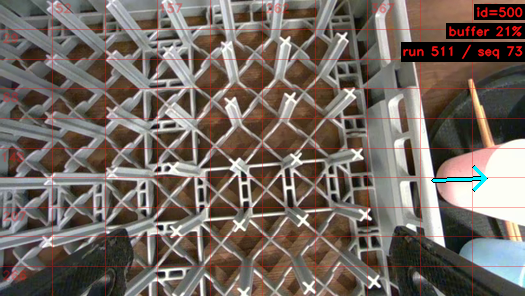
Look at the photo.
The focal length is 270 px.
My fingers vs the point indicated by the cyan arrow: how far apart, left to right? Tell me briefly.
19.8 cm to the right, roughly.
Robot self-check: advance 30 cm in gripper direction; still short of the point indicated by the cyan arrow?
no
